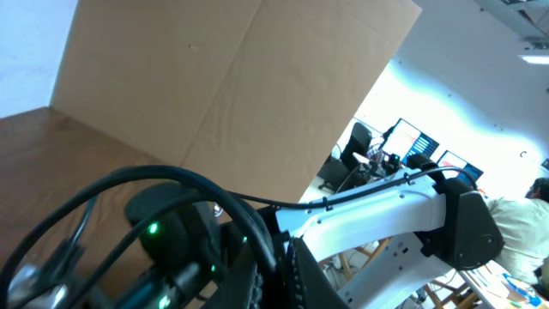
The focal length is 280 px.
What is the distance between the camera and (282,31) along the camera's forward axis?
2.498 ft

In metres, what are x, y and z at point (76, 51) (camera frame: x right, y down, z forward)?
(-0.561, -0.287, 0.771)

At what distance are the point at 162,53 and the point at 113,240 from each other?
508 mm

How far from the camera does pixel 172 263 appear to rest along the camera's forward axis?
26.5 centimetres

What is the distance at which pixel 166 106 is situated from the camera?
0.830 m

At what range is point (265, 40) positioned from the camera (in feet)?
2.525

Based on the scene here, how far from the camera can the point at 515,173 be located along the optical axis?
401.4cm

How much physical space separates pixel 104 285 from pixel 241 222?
1.692 feet

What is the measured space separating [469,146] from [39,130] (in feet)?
15.033

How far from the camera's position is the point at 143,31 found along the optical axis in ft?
2.480

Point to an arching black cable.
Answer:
[171,175]

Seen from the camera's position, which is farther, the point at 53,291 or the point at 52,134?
the point at 52,134

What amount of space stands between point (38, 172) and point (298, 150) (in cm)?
65.9

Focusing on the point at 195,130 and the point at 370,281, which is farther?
the point at 195,130

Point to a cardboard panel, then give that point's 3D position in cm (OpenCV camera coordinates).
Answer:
[214, 77], at (-17.9, -22.1, 80.3)

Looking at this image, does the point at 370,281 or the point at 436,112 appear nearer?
the point at 370,281

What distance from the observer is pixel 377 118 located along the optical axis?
146.89 inches

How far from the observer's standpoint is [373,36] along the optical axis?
2.533 feet

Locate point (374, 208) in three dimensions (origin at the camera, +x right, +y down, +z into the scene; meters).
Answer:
(0.101, 0.056, 0.289)
